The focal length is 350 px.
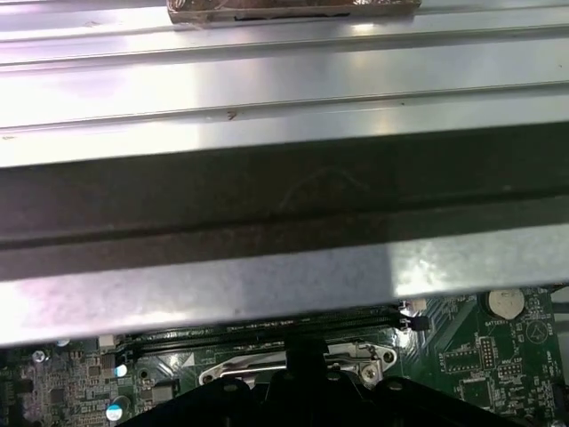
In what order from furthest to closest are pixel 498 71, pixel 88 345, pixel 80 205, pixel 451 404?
pixel 498 71
pixel 88 345
pixel 451 404
pixel 80 205

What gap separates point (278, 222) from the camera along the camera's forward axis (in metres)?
0.039

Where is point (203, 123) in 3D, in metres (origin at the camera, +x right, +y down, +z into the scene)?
(-0.052, -0.060, 0.224)

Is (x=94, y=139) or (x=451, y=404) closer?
(x=451, y=404)

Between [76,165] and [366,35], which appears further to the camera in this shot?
[366,35]

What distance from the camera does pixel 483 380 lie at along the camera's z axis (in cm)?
18.9

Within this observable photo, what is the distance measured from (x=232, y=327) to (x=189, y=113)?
0.134m

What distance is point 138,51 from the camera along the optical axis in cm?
22.1

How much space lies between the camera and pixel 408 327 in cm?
18.0

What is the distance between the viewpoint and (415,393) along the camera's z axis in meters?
0.106

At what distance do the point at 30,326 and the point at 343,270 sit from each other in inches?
1.35

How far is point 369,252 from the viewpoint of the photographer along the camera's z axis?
0.040m

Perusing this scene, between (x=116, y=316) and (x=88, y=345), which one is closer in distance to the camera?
(x=116, y=316)

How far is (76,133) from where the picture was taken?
0.712 ft

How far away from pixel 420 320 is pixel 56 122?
0.239 metres

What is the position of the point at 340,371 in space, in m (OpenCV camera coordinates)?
(0.019, 0.053, 0.121)

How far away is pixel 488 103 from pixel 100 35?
25.6 centimetres

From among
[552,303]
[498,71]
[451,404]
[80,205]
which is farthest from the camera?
[498,71]

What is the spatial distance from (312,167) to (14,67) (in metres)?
0.259

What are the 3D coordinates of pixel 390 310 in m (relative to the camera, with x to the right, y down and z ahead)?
(0.057, 0.049, 0.188)

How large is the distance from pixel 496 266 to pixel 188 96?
0.218 m

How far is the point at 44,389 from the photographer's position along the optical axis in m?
0.177

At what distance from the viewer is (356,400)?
102 mm
